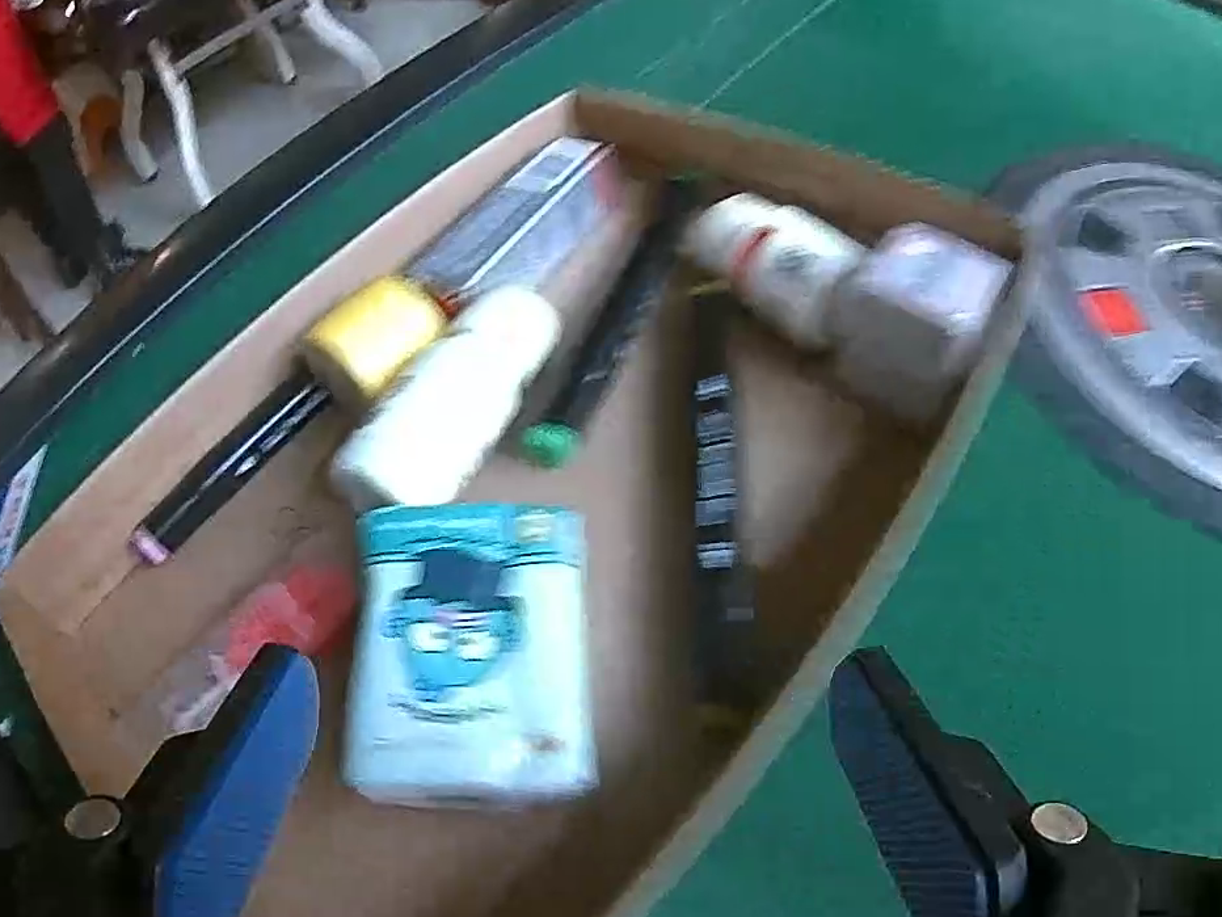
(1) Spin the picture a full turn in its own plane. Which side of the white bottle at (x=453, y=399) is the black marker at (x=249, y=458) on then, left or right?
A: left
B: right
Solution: A
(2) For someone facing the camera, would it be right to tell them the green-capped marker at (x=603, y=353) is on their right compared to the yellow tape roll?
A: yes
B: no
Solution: B
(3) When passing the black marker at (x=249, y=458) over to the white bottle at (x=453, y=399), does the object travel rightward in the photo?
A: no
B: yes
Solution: B
